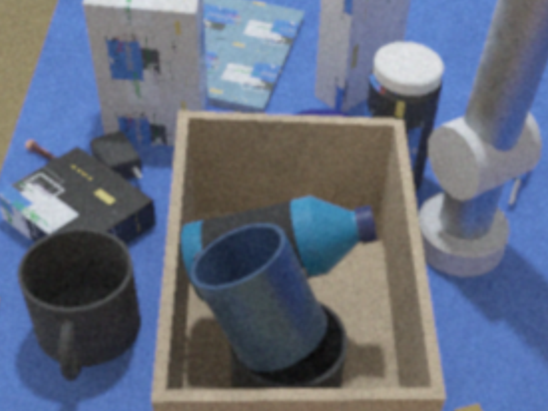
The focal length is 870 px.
am i right that the box seen at 76,200 is further from camera than the book seen at 246,50
=> No.
Looking at this photo, would you say point 283,180 is nearer to the camera than point 503,92?
=> No.
Of the two, point 357,38 and point 244,270, which one is farther back?
=> Point 357,38.
If I drew a straight line from the book seen at 246,50 to the box seen at 76,200, how long would it be?
=> Approx. 31.2 centimetres.
Depth-wise, point 60,290 or point 311,394: which comes first?
=> Point 311,394.
depth from camera for point 32,280
=> Approx. 74.6 centimetres.
